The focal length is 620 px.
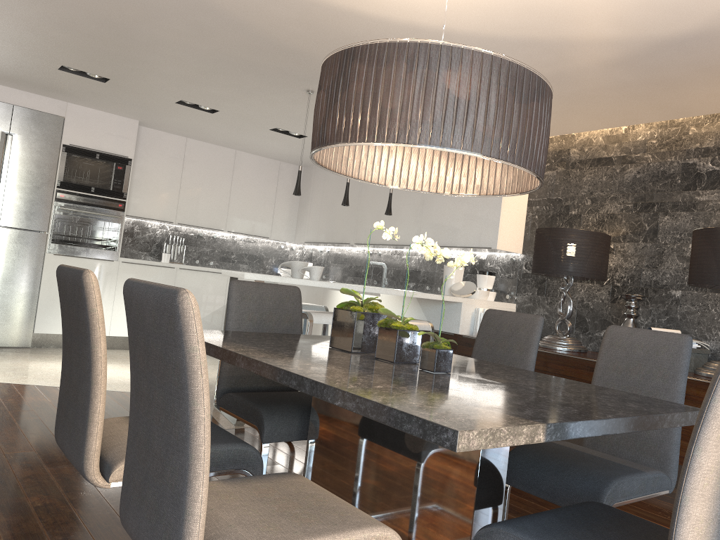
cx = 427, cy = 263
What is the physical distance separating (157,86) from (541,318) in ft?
13.6

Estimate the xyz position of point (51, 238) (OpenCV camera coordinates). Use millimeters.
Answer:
(-3793, -253, 6233)

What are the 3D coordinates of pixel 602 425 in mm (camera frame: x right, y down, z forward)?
(410, 381, 1457)

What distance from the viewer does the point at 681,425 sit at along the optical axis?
1.72 m

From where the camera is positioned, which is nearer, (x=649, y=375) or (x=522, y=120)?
(x=522, y=120)

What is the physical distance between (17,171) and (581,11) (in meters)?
5.59

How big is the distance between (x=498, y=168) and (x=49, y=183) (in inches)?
232

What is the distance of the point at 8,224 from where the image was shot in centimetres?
598

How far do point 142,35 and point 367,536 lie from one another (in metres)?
3.96

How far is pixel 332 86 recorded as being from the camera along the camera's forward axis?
6.21ft

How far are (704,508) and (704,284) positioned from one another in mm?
3402

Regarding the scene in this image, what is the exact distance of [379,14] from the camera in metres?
3.41

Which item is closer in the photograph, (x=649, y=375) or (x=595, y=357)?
(x=649, y=375)

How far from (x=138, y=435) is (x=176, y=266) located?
6.20 meters

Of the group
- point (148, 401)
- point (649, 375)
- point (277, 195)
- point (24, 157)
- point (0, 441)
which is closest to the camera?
point (148, 401)

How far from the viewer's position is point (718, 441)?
1.16 metres

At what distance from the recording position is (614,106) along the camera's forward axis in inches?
176

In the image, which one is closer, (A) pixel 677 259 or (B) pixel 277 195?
(A) pixel 677 259

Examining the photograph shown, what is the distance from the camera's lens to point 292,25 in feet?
12.2

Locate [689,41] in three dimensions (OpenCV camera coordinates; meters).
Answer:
(1.40, -1.19, 3.30)

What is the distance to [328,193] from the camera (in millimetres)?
7810

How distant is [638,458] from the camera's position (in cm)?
234

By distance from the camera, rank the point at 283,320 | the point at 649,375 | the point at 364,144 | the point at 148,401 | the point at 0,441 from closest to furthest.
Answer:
the point at 148,401 → the point at 364,144 → the point at 649,375 → the point at 283,320 → the point at 0,441
